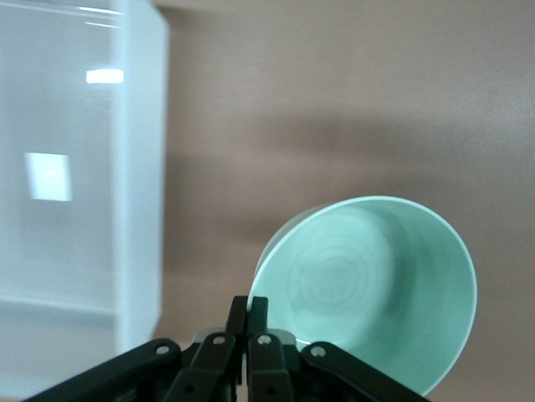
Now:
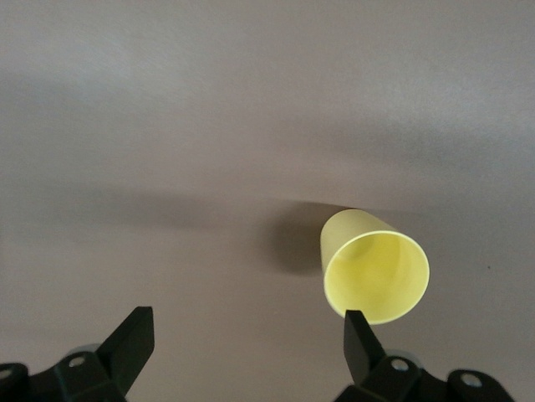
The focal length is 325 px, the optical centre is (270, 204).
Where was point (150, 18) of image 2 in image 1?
[510, 74]
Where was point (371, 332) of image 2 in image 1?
on the gripper
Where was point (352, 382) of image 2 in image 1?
on the gripper
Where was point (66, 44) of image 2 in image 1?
[424, 100]
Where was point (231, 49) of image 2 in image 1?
out of view
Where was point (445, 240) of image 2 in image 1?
out of view
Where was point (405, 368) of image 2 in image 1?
on the gripper
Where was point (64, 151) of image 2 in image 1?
[397, 195]
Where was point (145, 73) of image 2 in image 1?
[491, 124]
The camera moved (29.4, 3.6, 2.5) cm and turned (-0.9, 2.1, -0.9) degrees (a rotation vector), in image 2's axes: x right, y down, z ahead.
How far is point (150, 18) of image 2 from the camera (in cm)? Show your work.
In image 1: (510, 74)
Lens distortion: small
Corrected for the turn = (510, 74) rotated by (0.9, -2.1, 0.9) degrees = (495, 75)
Disparity in x = 495 − 150 = 345 px
Pixels from centre = 495 − 270 = 225 px
Depth = (focal length × move right − pixels from centre × move ahead) ÷ disparity = (325 × 29.4 − 225 × 2.5) ÷ 345 = (9555 − 562.5) ÷ 345 = 8992.5 ÷ 345 = 26.1 cm
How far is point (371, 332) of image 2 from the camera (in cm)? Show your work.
In image 1: it moves with the camera, so can't triangulate
Estimated depth ≈ 12.7 cm
